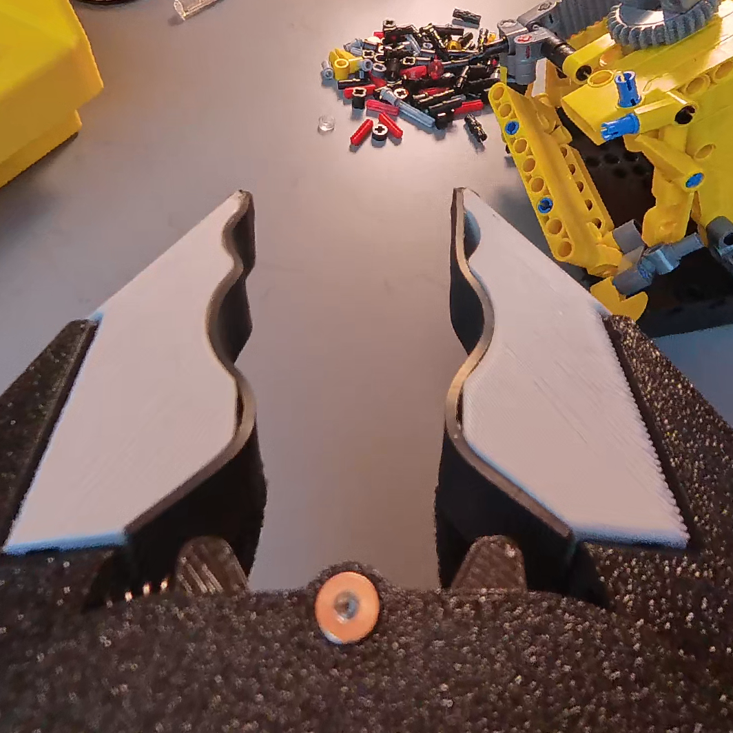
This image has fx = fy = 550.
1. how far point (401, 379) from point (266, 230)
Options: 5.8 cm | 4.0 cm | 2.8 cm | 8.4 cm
8.4 cm
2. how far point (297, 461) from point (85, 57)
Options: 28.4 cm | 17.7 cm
17.7 cm
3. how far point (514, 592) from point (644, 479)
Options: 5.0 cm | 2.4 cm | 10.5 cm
2.4 cm
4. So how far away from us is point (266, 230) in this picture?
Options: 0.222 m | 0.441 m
0.222 m
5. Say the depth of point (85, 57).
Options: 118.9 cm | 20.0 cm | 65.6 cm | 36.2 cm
20.0 cm
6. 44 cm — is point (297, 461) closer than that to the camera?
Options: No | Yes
Yes
